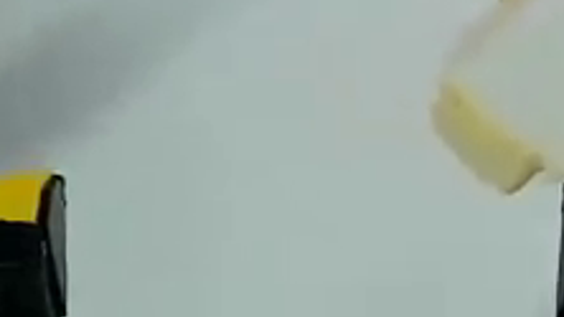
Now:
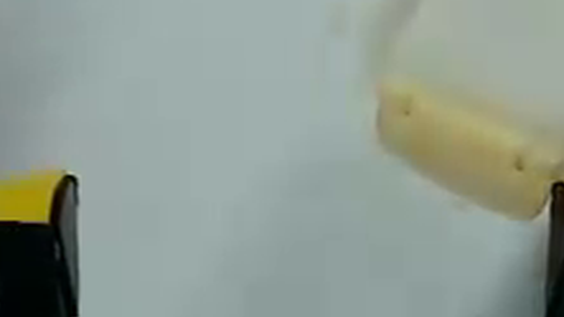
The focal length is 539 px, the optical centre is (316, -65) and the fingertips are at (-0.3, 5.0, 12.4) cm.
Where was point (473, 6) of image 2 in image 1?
[516, 59]
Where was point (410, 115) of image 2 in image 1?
[457, 114]
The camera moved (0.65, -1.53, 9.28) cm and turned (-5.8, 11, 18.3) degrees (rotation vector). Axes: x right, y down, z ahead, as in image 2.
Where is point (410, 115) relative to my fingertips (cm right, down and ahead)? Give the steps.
Same point in image 1: (457, 114)
Lens distortion: significant, but it mostly cancels in the depth
Corrected for the turn = (457, 114) rotated by (5.8, -11, -18.3) degrees = (387, 17)
Disparity in y = 17 - 115 = -98 px
Pixels from centre = 17 - (-65) = 82 px
Depth = (focal length * move down - pixels from centre * move ahead) / disparity = (539 * (-1.53) - 82 * 9.28) / (-98) = (-824.67 - 760.96) / (-98) = -1585.63 / (-98) = 16.2 cm
Right of the camera ~ 3.0 cm
Down from the camera ~ 5.7 cm
From the fingertips = (right, down, depth) - fingertips = (3.0, 5.7, 16.2) - (-0.3, 5.0, 12.4) = (3.3, 0.7, 3.8) cm
Between the fingers? no
